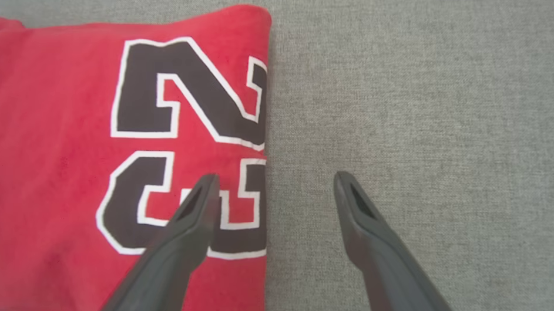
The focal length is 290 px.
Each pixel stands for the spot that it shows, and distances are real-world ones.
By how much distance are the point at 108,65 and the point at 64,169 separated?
0.053m

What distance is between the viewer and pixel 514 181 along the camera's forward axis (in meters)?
0.128

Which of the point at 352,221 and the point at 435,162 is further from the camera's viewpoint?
the point at 435,162

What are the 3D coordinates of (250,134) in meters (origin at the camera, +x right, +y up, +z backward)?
(-0.012, 0.010, -0.132)

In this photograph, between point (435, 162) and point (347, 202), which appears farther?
point (435, 162)

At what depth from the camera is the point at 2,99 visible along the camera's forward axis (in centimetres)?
14.6

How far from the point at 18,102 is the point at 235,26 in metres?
0.115

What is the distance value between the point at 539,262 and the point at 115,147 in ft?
0.655

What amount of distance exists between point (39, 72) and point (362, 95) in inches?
6.46

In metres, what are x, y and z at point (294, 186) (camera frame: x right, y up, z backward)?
(0.009, -0.016, -0.144)

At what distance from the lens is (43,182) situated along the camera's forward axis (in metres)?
0.134

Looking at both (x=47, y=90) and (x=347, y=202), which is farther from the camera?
(x=47, y=90)

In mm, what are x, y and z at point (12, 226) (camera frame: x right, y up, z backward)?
(-126, -34, -134)

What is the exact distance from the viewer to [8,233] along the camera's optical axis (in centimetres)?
13.4

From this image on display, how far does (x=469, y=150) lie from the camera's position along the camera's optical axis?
134mm

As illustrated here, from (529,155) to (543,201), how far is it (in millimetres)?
22

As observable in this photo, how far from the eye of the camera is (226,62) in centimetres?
13.4

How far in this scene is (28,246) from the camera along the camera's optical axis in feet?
0.426

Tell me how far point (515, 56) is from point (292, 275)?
0.158 meters

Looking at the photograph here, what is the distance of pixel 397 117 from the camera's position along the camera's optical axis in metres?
0.143

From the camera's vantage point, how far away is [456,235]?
0.419 ft
